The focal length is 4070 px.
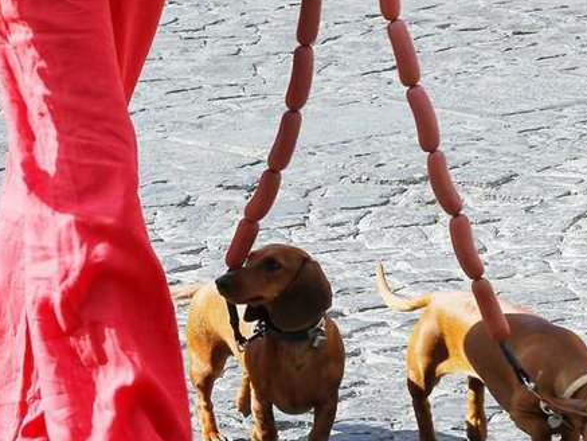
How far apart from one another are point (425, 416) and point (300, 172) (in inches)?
209

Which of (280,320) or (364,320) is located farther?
(364,320)

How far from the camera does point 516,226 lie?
12581 millimetres

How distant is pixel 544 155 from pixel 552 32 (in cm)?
396

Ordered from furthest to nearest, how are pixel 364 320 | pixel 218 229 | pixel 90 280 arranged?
pixel 218 229
pixel 364 320
pixel 90 280

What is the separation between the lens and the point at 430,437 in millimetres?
8675

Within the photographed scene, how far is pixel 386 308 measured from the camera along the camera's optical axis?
1102cm

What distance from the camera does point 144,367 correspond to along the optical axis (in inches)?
293

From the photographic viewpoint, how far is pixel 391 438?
8989 mm

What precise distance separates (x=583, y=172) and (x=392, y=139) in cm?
121

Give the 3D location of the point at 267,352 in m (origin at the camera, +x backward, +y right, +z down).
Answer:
(-8.32, -0.05, 0.27)

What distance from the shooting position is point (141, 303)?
7568mm

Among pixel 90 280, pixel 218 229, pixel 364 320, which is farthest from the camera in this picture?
pixel 218 229

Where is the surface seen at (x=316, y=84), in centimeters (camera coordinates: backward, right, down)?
(-1642, 9, -55)

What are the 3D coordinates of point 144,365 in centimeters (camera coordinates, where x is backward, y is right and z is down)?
(-744, -27, 26)

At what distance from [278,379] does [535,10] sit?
1086 centimetres

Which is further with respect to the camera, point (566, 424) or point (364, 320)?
point (364, 320)

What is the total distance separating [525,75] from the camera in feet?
54.2

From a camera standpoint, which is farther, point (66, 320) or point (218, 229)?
point (218, 229)

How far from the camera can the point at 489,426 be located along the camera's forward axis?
918cm

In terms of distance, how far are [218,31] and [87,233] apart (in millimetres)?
11221

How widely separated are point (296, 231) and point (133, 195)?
5.00 meters

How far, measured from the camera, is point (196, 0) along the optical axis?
20.2 meters
